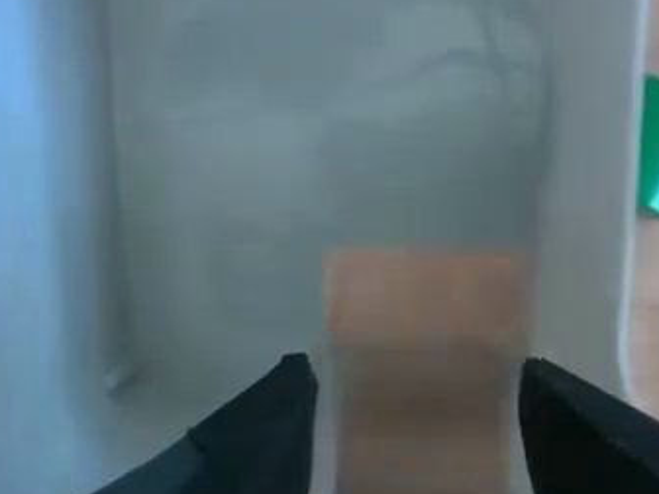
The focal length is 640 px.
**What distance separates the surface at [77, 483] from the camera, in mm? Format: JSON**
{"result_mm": 164}

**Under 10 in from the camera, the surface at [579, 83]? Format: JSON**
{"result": true}

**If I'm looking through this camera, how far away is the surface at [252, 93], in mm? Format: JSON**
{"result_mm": 187}

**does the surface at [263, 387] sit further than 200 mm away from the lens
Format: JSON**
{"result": false}

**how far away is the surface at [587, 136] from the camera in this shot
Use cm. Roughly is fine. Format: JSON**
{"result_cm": 16}

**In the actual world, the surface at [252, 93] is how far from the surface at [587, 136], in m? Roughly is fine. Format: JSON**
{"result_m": 0.09}

